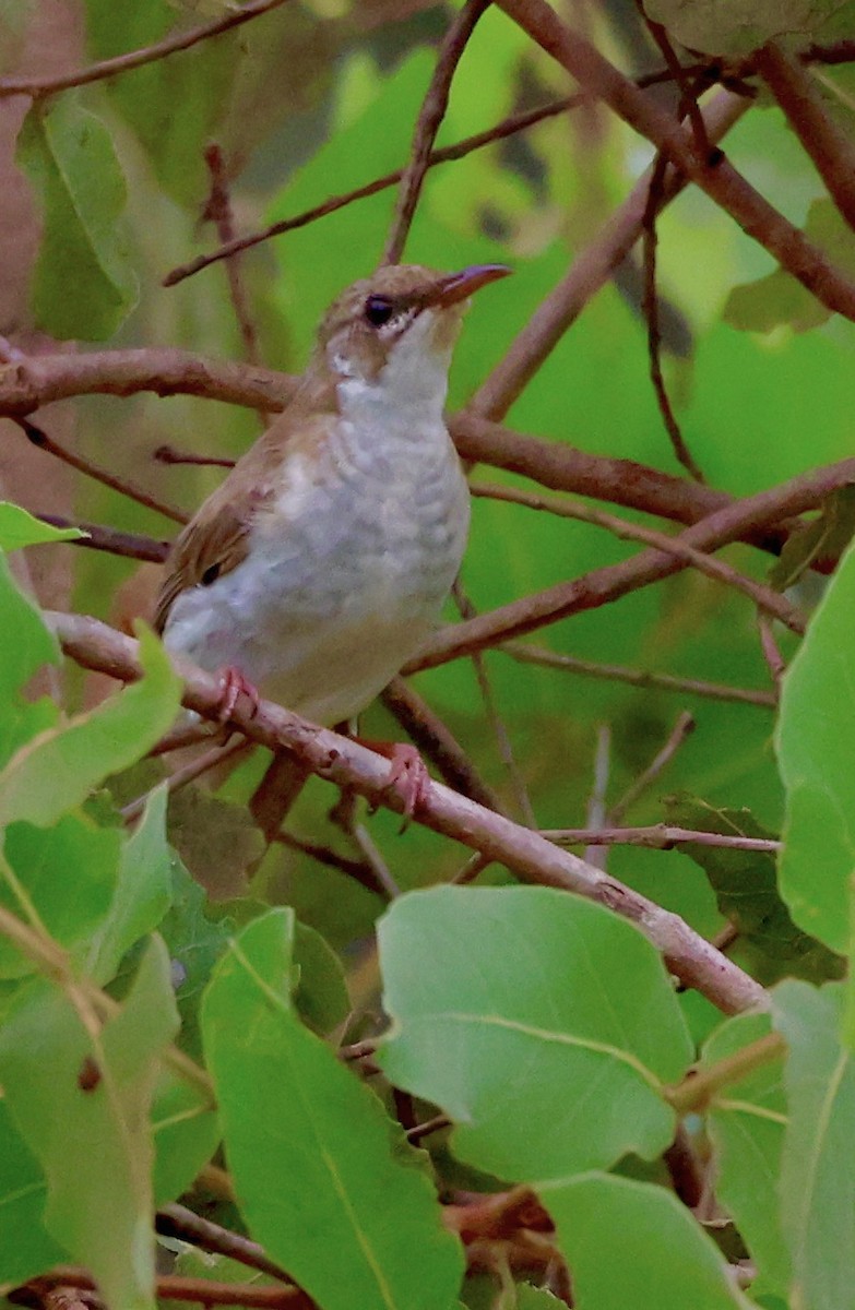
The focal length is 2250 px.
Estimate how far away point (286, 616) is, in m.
0.54
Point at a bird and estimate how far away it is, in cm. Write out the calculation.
Position in the image: (336, 516)
Edges: (226, 721), (426, 269)
Apparent size = sqrt((426 - 226)^2 + (721 - 269)^2) = 494 px
Actual size: about 12.2 cm
Depth = focal length * actual size / apparent size = 2250 * 12.2 / 494 = 55.6 cm
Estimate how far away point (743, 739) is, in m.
0.64
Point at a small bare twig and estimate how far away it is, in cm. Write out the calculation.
Position in the image: (656, 543)
Edges: (475, 483), (805, 618)
Apparent size = sqrt((805 - 475)^2 + (618 - 483)^2) = 357 px
Actual size: about 8.1 cm
Depth = focal length * actual size / apparent size = 2250 * 8.1 / 357 = 51.1 cm
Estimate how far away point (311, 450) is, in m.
0.55
